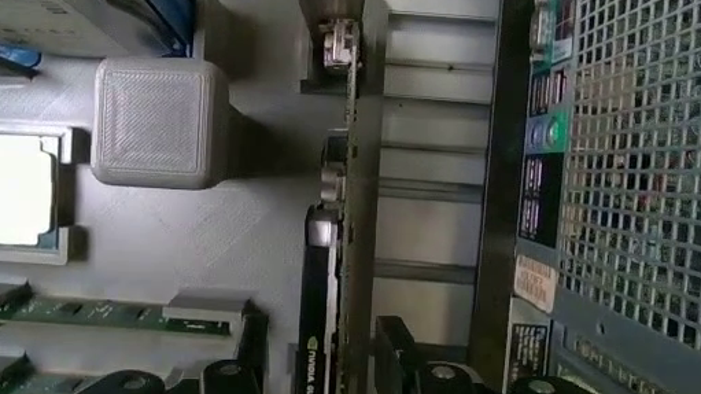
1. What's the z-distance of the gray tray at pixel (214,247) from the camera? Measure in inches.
Around 10.2 in
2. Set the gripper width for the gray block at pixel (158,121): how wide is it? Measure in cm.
Around 3.0 cm
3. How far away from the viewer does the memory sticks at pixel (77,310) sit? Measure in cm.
Around 24.9 cm
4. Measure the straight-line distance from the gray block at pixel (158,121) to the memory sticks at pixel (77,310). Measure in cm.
Around 16.5 cm
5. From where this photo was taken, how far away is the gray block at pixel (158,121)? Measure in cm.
Around 11.7 cm
